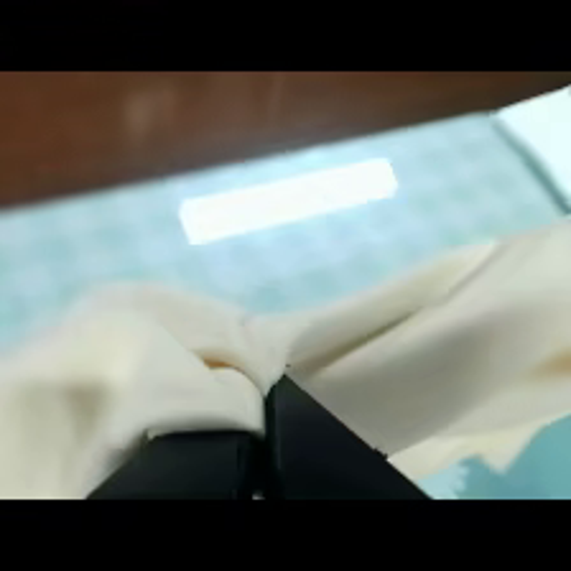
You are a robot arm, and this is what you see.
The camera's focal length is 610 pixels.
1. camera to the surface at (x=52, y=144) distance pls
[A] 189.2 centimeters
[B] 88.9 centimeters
[B] 88.9 centimeters
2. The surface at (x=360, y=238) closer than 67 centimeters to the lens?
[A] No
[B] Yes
[A] No
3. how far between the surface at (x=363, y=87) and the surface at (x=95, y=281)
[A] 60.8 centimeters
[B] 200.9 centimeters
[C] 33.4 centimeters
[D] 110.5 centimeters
[A] 60.8 centimeters
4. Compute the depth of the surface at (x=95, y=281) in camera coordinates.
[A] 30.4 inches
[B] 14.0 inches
[A] 30.4 inches
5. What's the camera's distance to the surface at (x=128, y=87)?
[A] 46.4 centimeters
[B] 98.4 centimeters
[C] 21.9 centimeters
[B] 98.4 centimeters
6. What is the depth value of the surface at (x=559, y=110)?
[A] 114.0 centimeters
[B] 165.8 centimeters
[A] 114.0 centimeters
